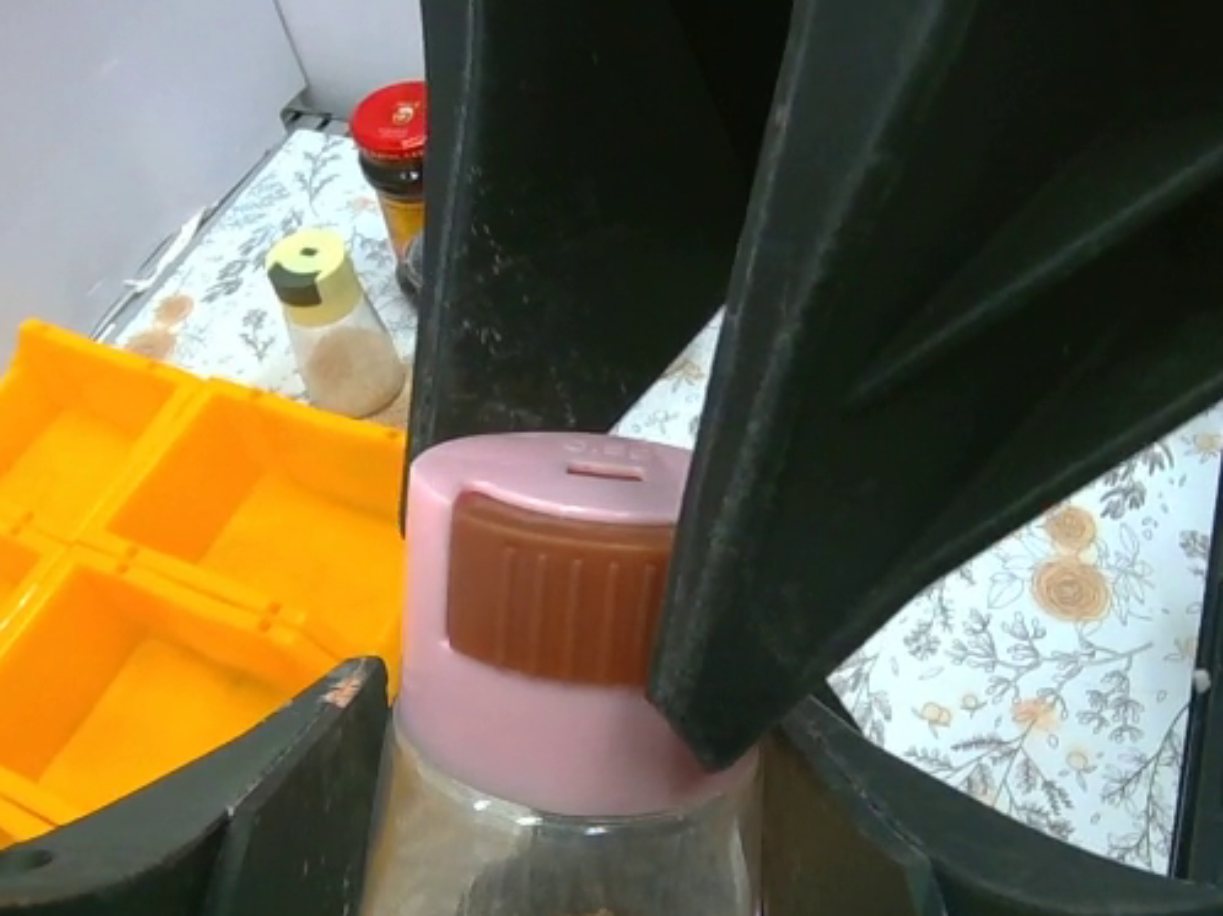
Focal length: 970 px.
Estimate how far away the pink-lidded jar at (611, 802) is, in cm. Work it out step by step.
Real size ≈ 4.7 cm
Endpoints: (383, 785), (755, 813)
Apparent size = √((755 - 383)² + (813 - 785)²) = 373 px
Distance from the camera = focal length · real size / apparent size = 970 · 4.7 / 373 = 12.2 cm
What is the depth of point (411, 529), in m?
0.11
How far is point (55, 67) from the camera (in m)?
0.62
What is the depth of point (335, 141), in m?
0.78
